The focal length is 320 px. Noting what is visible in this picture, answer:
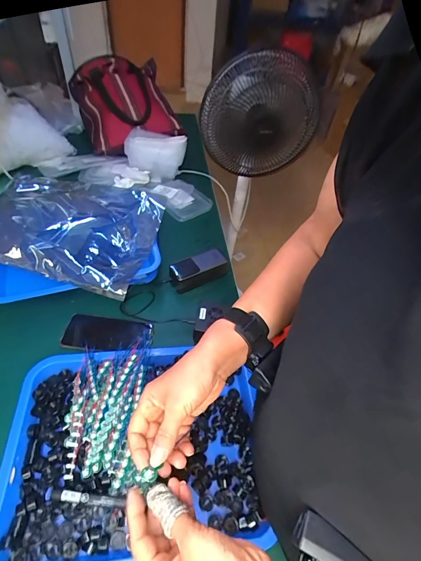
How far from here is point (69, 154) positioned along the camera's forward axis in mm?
898

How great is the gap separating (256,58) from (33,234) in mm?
623

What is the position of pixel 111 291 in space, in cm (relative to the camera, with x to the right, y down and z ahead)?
(-18.9, 2.2, 61.3)

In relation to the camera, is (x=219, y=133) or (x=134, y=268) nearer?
(x=134, y=268)

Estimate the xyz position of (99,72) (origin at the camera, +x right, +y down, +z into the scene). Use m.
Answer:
(-0.297, -0.556, 0.853)

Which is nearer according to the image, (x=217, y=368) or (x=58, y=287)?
(x=217, y=368)

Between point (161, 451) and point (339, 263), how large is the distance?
253mm

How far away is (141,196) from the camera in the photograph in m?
0.711

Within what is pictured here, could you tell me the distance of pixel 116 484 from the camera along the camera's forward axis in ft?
1.461

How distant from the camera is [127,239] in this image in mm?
692

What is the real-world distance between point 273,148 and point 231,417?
2.187 feet

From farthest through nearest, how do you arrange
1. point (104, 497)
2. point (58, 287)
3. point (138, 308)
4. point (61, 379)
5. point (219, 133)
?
1. point (219, 133)
2. point (138, 308)
3. point (58, 287)
4. point (61, 379)
5. point (104, 497)

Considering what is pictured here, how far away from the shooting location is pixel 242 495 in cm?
45.7

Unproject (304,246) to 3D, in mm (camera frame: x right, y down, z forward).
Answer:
(114, -41, 388)

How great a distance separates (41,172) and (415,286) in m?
0.931

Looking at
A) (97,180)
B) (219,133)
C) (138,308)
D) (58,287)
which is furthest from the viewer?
(97,180)

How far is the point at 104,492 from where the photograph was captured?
0.445 m

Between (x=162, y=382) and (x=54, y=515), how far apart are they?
0.901ft

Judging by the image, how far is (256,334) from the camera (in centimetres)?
37.0

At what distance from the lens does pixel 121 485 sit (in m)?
0.446

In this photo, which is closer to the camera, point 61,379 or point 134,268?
point 61,379

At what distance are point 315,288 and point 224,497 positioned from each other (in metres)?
0.353

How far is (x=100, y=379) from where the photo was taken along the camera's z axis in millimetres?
527
